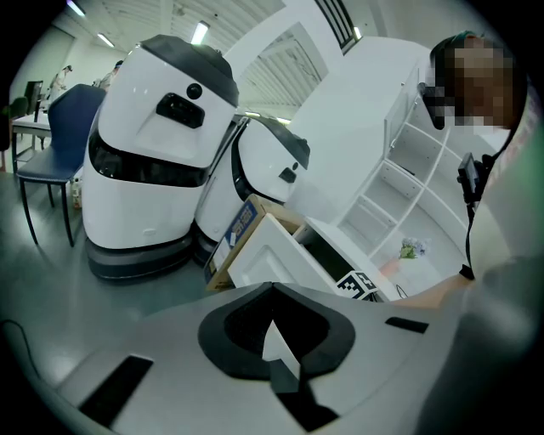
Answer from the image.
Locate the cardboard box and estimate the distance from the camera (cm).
(239, 234), 55.3 centimeters

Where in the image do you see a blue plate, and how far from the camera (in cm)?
This image doesn't seem to have a blue plate in it.

